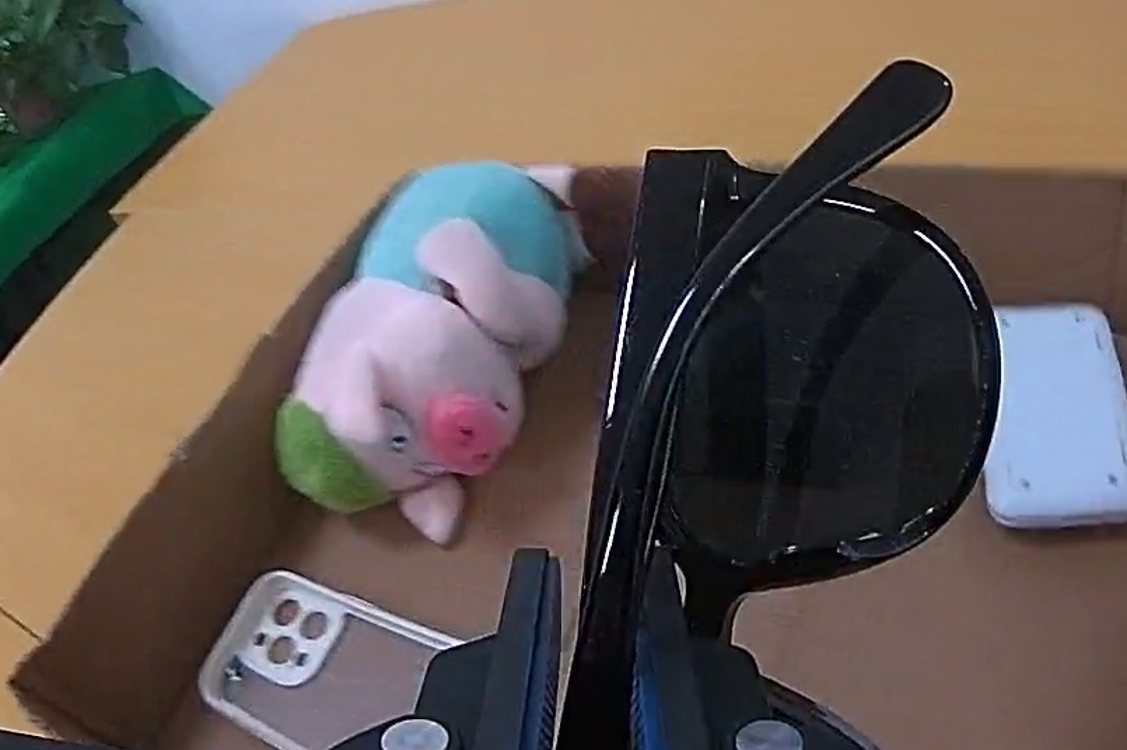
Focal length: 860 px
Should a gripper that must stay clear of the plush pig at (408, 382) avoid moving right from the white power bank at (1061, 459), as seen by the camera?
no
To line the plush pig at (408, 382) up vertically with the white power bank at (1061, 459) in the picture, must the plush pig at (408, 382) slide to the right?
yes
